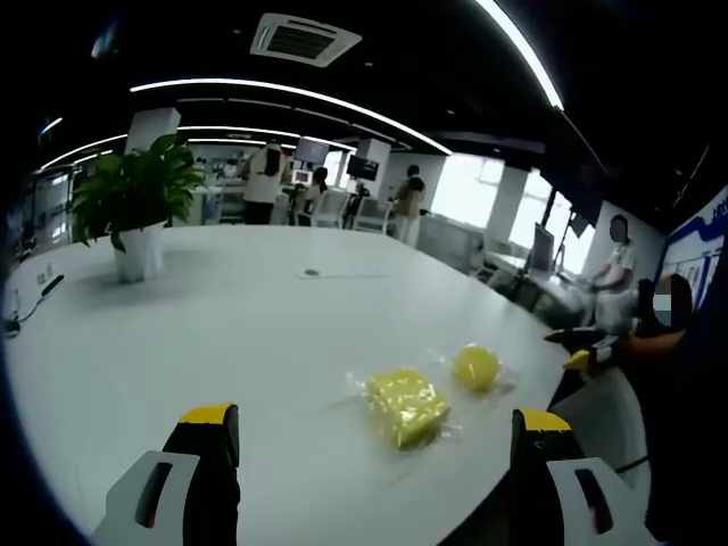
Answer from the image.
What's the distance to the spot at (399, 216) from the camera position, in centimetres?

Around 363.5 centimetres.

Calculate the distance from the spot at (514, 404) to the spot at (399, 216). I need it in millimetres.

Roughly 3610 millimetres in a straight line.

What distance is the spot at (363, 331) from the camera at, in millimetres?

Its depth is about 435 millimetres.

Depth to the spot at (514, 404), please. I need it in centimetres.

It's about 33.2 centimetres away.

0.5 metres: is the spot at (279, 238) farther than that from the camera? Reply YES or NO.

YES.

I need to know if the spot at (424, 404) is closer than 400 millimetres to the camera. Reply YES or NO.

YES.

